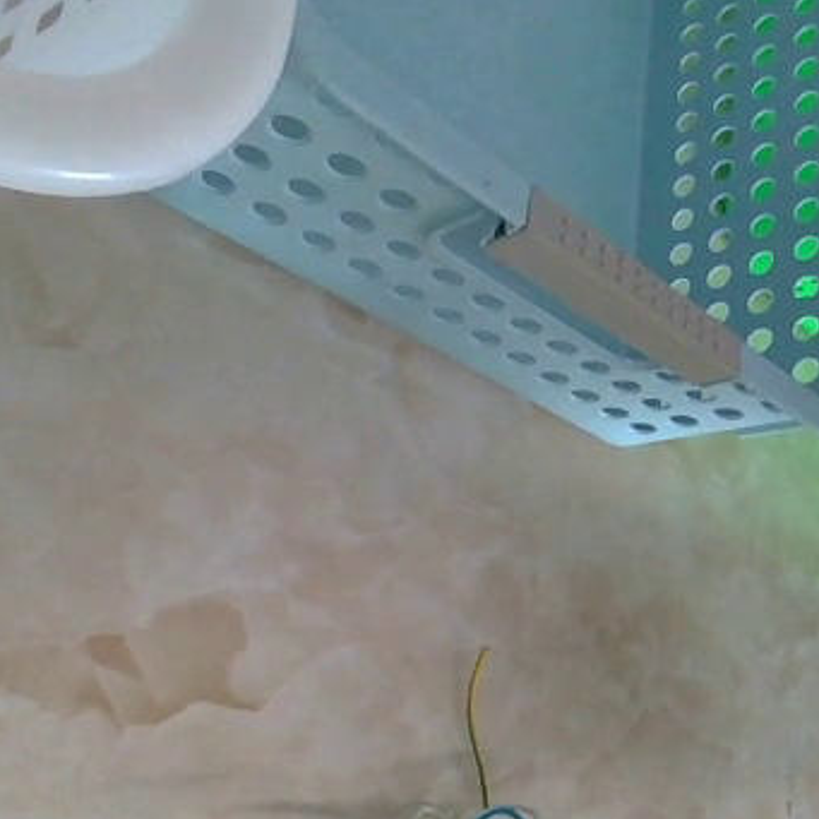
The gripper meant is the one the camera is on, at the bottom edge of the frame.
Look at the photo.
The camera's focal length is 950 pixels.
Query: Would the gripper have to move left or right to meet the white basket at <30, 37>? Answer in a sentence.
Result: To grasp the white basket at <30, 37>, the jaws have to slide left.
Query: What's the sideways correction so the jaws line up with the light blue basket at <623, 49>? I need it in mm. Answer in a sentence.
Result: The lateral offset of the light blue basket at <623, 49> from the gripper fingertips is 86 mm to the right.
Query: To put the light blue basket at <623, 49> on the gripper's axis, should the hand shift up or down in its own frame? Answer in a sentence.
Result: In the tool frame, the vertical direction toward the light blue basket at <623, 49> is up.
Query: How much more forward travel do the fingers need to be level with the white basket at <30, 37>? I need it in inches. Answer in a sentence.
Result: For the fingertips to be even with the white basket at <30, 37>, the arm must advance 3.9 in.
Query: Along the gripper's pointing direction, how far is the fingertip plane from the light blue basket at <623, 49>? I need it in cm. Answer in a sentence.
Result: The fingertips would draw even with the light blue basket at <623, 49> after a forward move of 34.5 cm.
